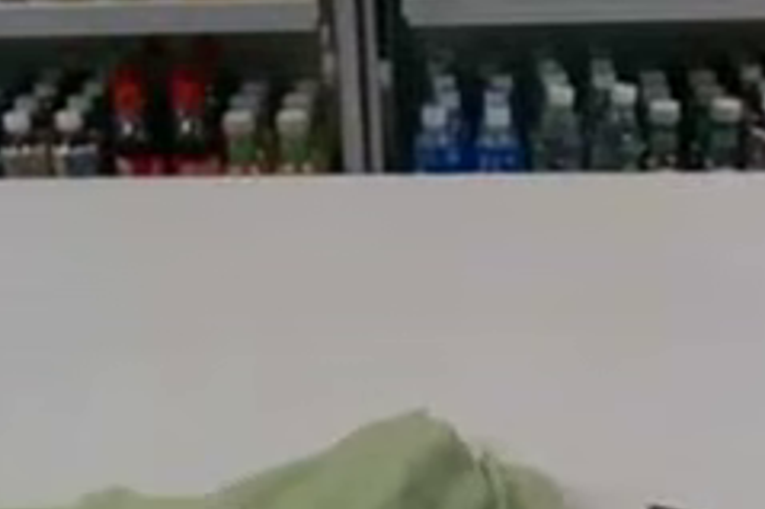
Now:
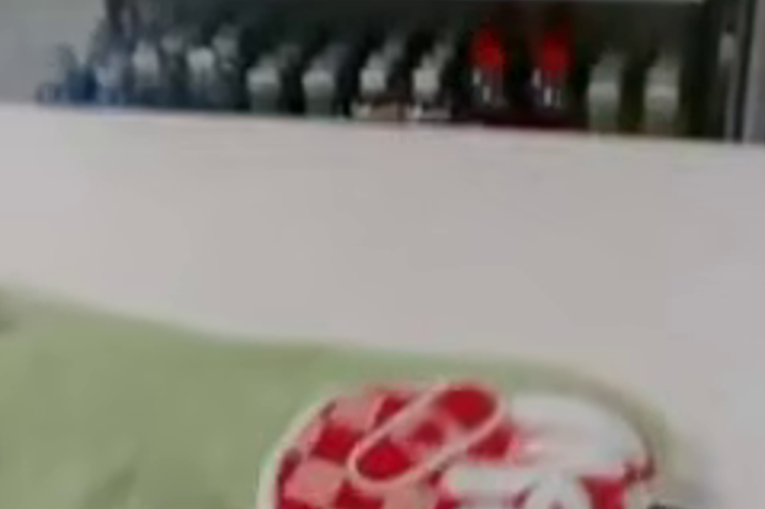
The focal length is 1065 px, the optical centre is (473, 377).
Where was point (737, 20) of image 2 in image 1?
[348, 45]
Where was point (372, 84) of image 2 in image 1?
[16, 126]
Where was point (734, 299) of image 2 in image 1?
[26, 312]
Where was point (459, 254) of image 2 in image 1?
out of view
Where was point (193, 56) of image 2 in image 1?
out of view
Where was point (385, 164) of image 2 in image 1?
out of view
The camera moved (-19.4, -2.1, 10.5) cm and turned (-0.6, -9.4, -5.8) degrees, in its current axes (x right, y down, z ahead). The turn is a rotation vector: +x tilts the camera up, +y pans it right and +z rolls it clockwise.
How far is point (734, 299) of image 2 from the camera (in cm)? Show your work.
Match in image 1: (26, 312)
Lens distortion: small
Without the rotation = (26, 312) rotated by (0.6, 9.4, 5.8) degrees = (228, 270)
Parallax in x = 228 - 734 = -506 px
Pixels from centre = 228 - 473 = -245 px
Depth = (focal length * move right - pixels from centre * move ahead) / parallax = (1065 * (-19.4) - (-245) * 10.5) / (-506) = (-20661 - (-2572.5)) / (-506) = -18088.5 / (-506) = 35.7 cm
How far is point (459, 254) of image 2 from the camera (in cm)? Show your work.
Match in image 1: out of view, so can't triangulate
Depth by eye ≈ 38.5 cm
